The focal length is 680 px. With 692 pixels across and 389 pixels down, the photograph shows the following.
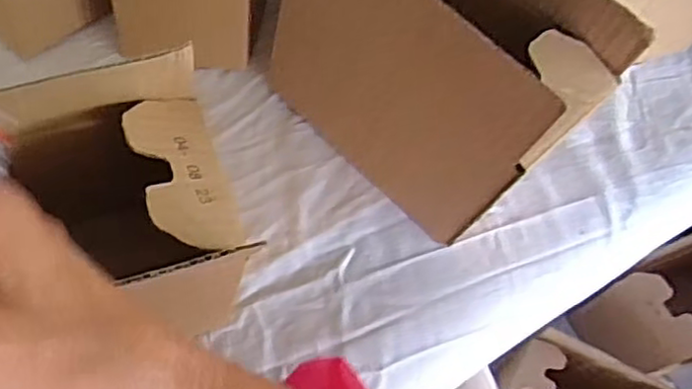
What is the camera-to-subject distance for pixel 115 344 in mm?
159

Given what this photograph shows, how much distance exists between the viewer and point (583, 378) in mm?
1052

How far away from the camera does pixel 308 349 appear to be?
426mm

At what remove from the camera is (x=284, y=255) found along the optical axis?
454mm

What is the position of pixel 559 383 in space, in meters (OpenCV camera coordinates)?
(0.294, 0.270, 1.041)

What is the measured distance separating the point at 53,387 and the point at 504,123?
27.9cm

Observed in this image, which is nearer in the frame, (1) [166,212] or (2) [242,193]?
(1) [166,212]

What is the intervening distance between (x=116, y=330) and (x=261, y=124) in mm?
352

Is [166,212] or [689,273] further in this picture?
[689,273]

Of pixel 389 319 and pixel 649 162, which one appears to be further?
pixel 649 162

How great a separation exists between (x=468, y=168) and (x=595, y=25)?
3.93 inches

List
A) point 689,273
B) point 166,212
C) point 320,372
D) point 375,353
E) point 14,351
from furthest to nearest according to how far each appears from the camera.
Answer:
point 689,273 > point 375,353 > point 166,212 > point 320,372 > point 14,351

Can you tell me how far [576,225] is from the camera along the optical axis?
1.712 feet

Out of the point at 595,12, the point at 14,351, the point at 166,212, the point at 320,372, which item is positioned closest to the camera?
the point at 14,351

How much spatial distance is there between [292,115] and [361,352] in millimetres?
183

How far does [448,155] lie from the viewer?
0.42 m

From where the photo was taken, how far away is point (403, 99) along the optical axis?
41.4 cm

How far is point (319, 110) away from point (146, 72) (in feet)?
0.59

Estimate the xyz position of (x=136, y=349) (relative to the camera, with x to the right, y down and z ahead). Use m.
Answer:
(-0.052, 0.039, 0.164)

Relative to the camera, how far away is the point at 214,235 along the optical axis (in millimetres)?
309

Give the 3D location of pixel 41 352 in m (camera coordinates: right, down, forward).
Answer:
(-0.070, 0.036, 0.146)

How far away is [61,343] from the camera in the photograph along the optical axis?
0.491 ft

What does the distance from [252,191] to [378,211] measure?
8.9 centimetres
